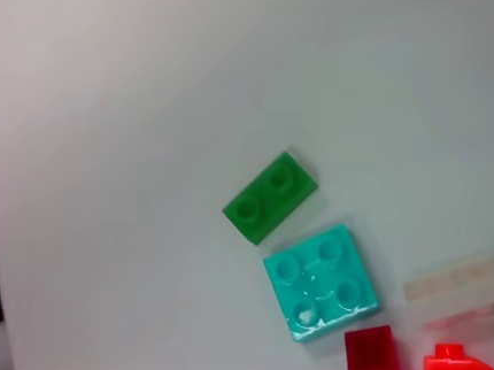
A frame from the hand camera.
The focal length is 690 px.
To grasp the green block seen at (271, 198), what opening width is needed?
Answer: About 18 millimetres
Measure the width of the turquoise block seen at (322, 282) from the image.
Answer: About 32 millimetres
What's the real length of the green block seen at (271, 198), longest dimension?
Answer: About 31 millimetres
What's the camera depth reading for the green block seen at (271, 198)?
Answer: About 244 millimetres
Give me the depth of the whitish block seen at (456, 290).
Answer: About 221 millimetres
